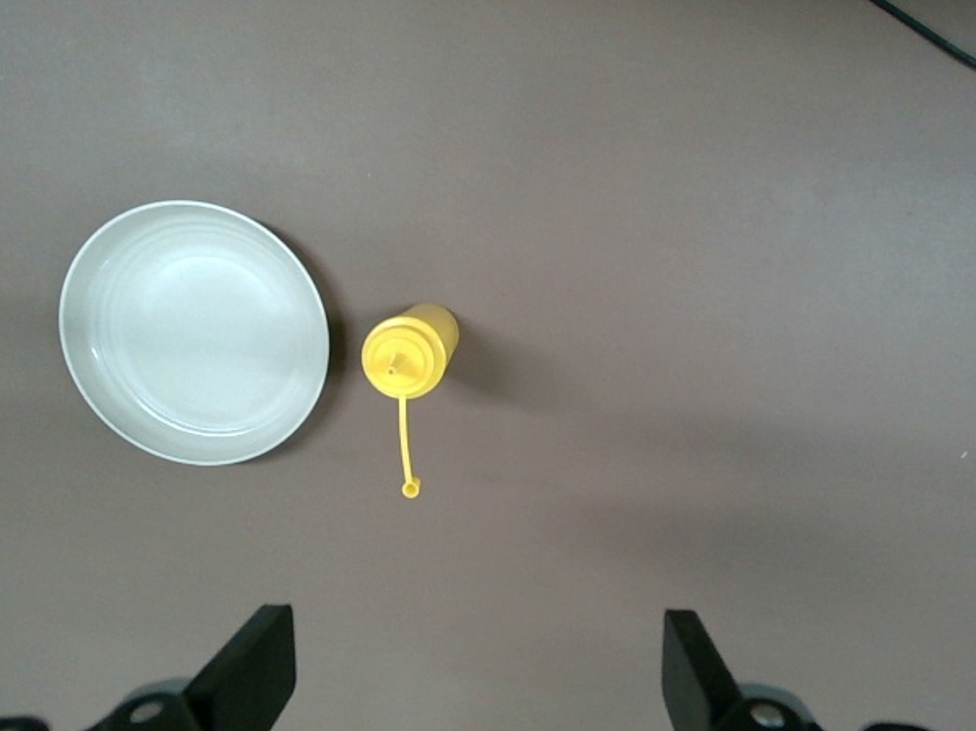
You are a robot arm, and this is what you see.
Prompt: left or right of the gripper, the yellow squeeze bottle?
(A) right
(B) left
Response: (B)

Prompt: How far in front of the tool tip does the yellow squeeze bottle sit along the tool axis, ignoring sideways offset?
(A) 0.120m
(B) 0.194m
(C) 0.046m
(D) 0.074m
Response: (B)

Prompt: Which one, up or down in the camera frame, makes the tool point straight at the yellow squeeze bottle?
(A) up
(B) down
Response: (A)

